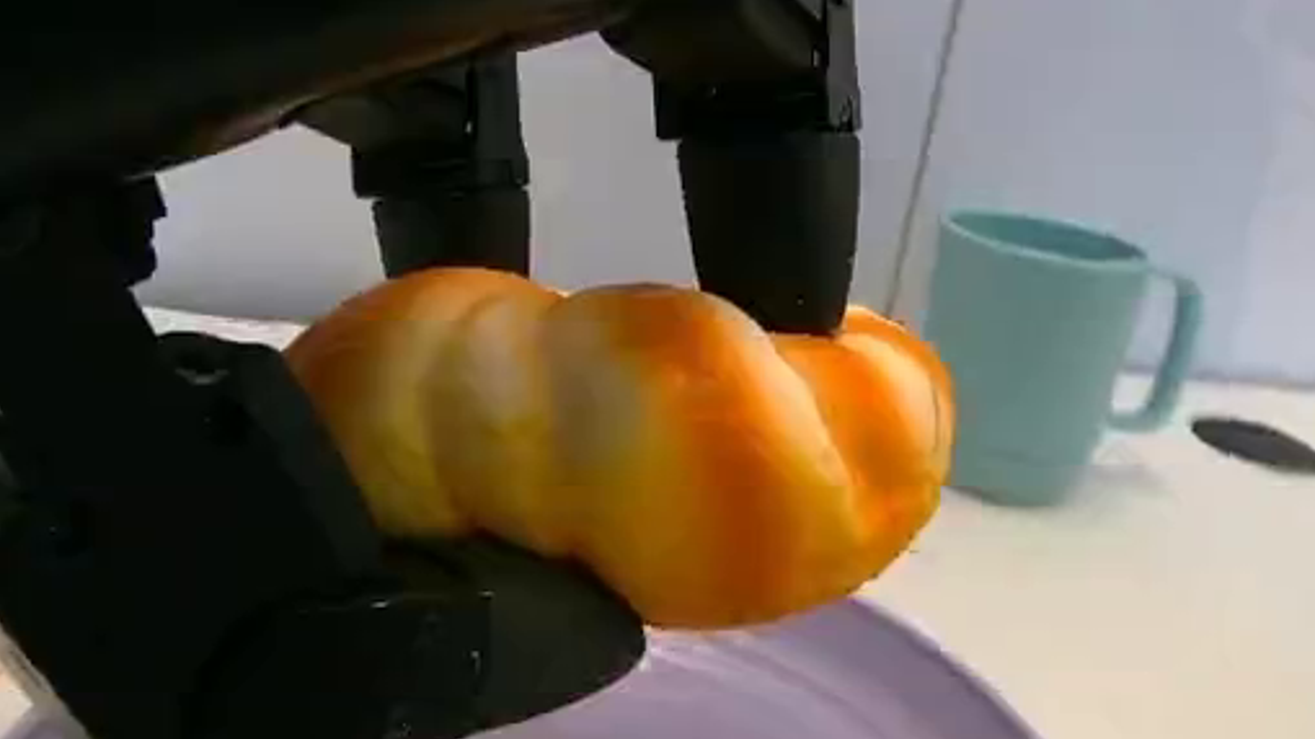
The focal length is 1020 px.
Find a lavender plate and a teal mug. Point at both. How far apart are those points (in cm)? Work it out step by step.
Lavender plate: pixel (822, 735), depth ≈ 22.2 cm
Teal mug: pixel (1034, 301), depth ≈ 35.1 cm
Difference across the image ≈ 12.4 cm
Depth difference = 35.1 − 22.2 = 12.9 cm
Distance = √(difference across the image² + depth difference²) = √(12.4² + 12.9²) = 17.9 cm
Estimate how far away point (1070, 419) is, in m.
0.36
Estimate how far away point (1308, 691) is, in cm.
27.9
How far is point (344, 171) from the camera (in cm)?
44.8
